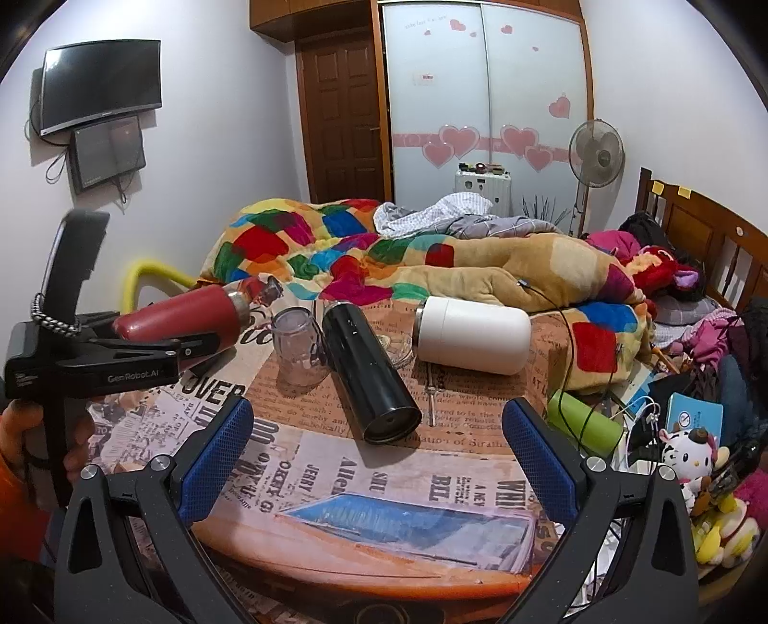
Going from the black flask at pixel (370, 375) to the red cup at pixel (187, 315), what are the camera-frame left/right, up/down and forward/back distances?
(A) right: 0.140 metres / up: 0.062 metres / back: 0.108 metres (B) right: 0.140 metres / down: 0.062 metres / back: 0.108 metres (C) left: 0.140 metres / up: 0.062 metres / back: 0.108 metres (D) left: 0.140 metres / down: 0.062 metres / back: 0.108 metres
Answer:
(C) left: 0.140 metres / up: 0.062 metres / back: 0.108 metres
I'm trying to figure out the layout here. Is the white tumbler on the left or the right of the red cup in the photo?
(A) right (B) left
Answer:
(A) right
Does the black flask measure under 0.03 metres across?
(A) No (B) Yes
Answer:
(A) No
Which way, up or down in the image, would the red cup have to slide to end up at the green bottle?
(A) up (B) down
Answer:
(B) down
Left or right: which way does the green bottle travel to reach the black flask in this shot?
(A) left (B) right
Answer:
(A) left
